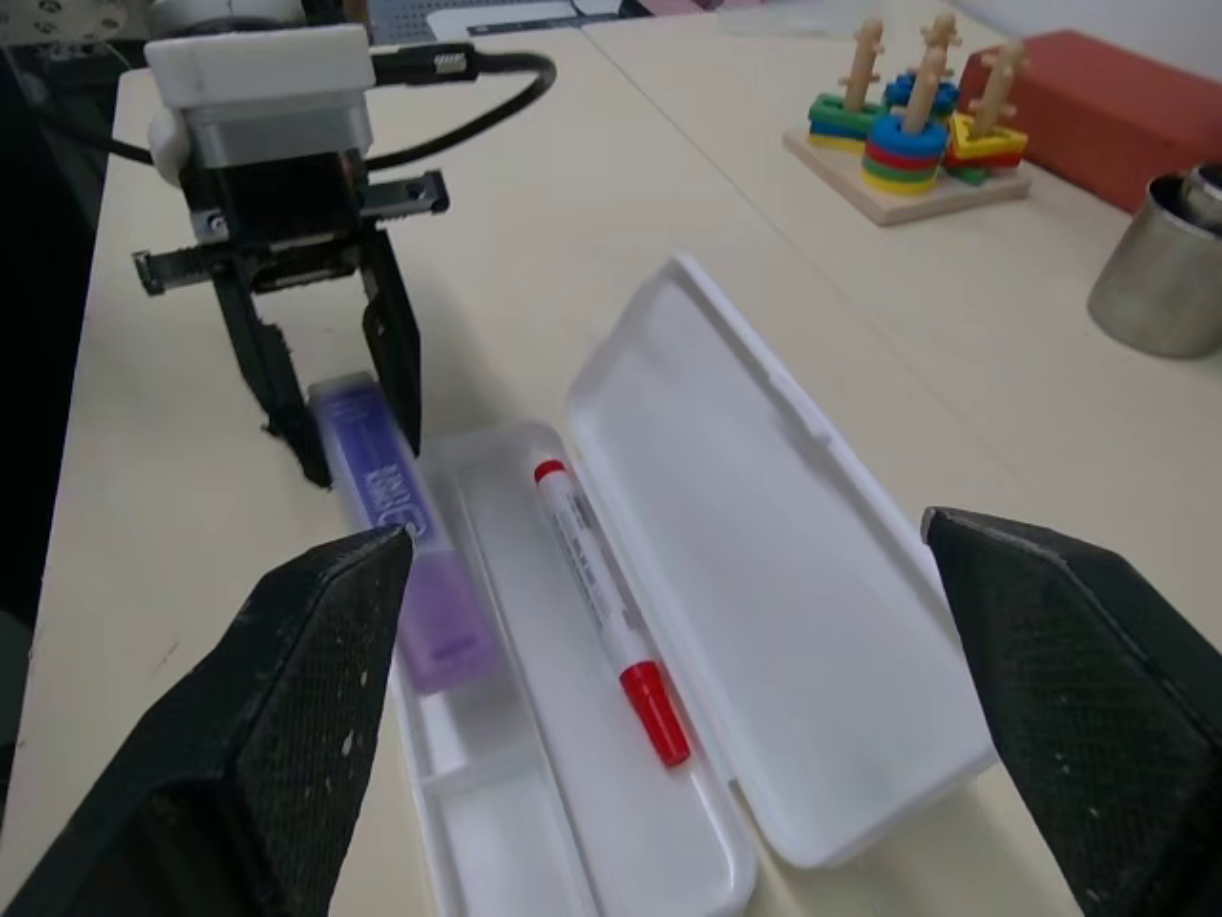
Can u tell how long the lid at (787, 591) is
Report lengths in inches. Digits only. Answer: 7.9
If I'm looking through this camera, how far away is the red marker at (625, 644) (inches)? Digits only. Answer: 10.2
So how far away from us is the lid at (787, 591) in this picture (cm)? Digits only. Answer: 22.5
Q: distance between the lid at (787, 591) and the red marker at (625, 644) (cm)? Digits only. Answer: 6.3
